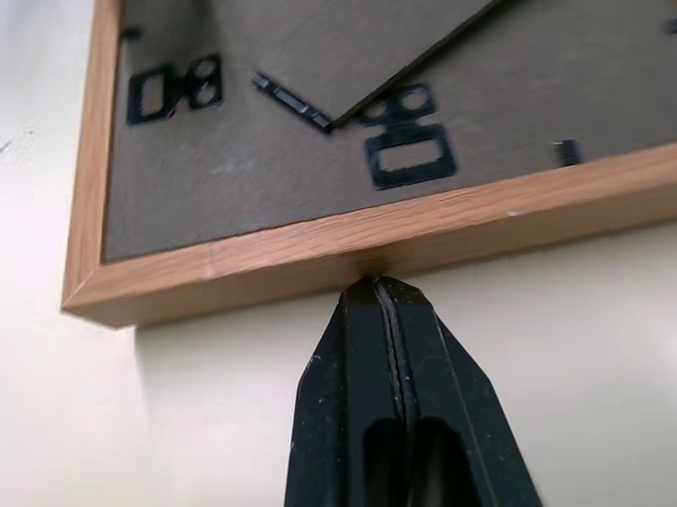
depth at point [221, 231] (mm): 92
point [221, 231] / point [256, 393] distance (mm): 39
est. distance point [655, 387] to point [352, 228] (mm): 71
point [74, 223] ↔ point [342, 29] distance (mm): 85
point [352, 228] vs point [211, 101] farther: point [211, 101]
camera-to-point [256, 393] distance (mm): 99
